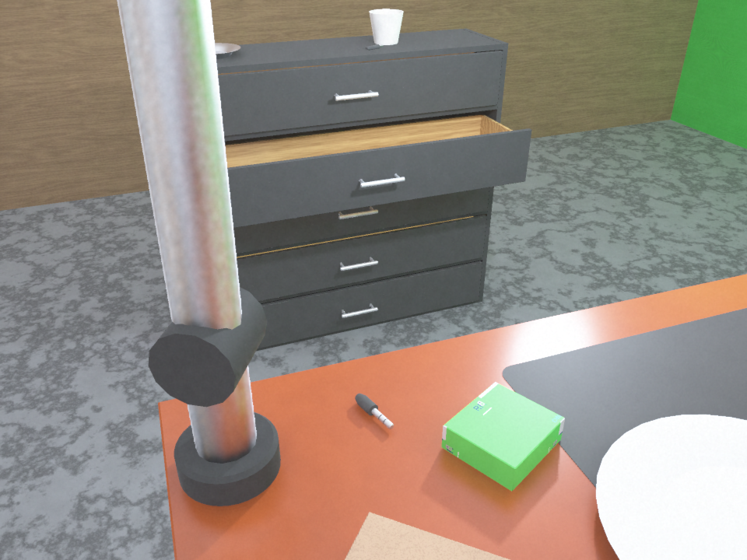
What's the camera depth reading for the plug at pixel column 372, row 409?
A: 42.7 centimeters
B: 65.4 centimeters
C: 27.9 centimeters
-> B: 65.4 centimeters
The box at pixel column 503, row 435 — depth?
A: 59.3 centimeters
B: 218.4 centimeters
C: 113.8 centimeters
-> A: 59.3 centimeters
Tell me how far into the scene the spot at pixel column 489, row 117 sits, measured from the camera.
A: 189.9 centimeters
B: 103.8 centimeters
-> A: 189.9 centimeters
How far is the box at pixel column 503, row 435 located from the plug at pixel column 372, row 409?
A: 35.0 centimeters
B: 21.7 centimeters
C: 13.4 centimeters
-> C: 13.4 centimeters
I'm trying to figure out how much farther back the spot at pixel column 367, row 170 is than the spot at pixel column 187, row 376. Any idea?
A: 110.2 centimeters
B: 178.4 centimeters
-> A: 110.2 centimeters
